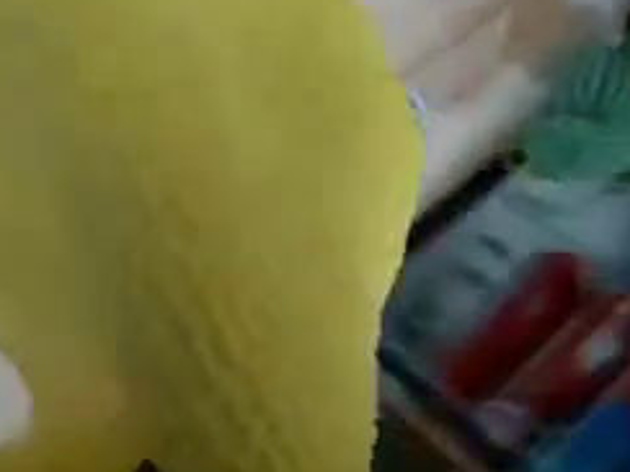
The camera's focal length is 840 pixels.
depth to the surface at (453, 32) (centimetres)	48.0
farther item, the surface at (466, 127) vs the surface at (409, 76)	surface at (466, 127)
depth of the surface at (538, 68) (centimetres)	64.7
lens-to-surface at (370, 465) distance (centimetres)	7.6
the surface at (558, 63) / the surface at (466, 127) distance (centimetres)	12.4
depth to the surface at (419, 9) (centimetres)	42.8
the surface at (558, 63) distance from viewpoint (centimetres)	67.8
